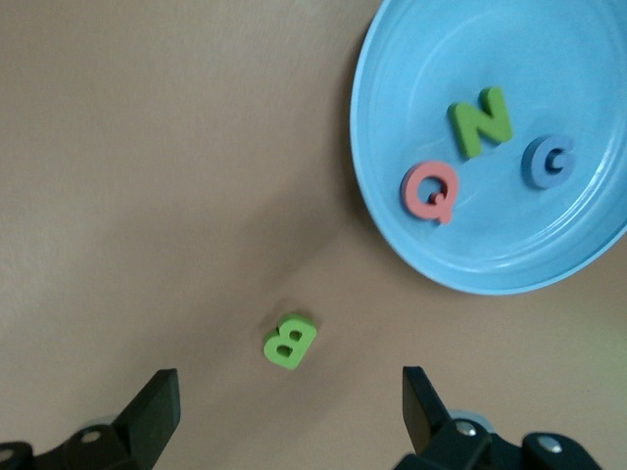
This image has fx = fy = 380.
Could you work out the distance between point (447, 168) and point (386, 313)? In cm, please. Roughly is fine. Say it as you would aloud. Ten centimetres.
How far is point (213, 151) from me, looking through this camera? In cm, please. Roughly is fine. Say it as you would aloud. Twenty centimetres.
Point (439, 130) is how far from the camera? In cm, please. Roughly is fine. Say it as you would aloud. Twenty-one centimetres.
